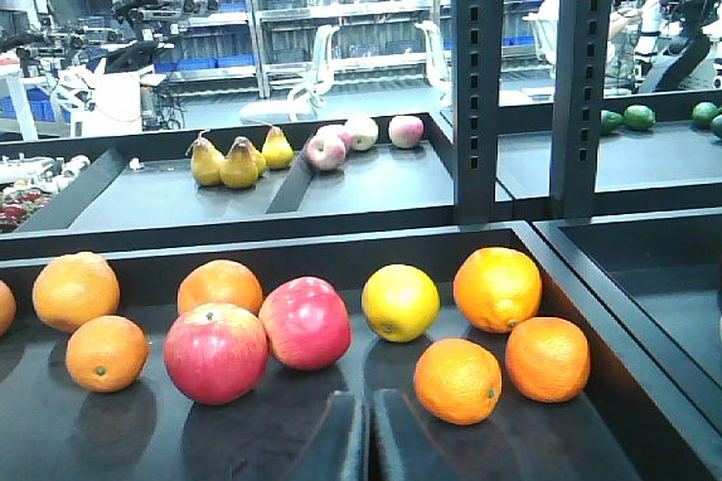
### How wide is the lemon where the fingers would close on it?
approx. 84 millimetres

### What's the distance from my viewpoint to the lemon?
approx. 656 millimetres

